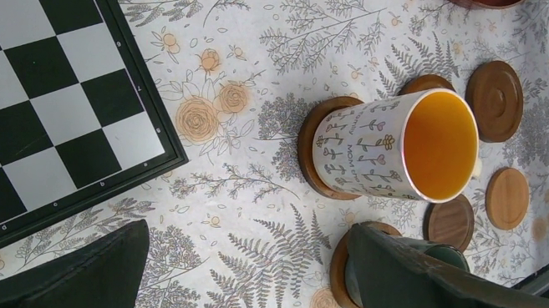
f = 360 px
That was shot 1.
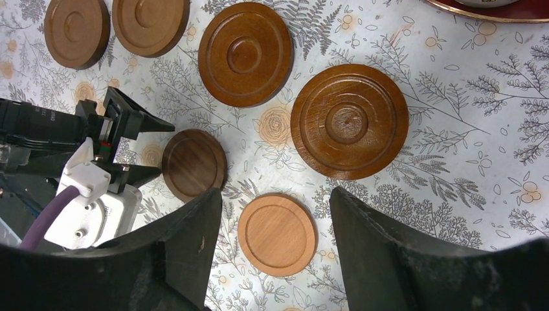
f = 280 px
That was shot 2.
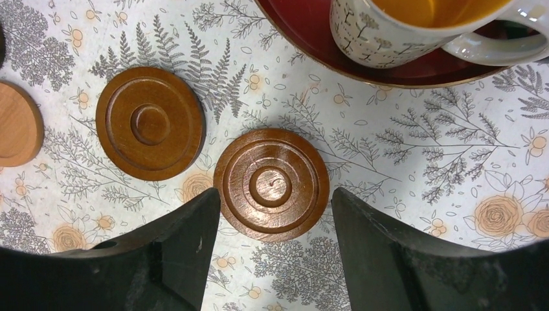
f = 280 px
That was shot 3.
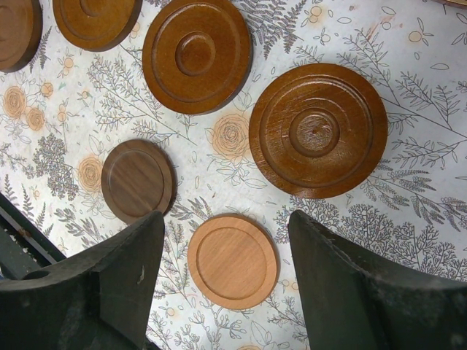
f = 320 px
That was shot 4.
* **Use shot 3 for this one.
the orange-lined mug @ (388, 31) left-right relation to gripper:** right
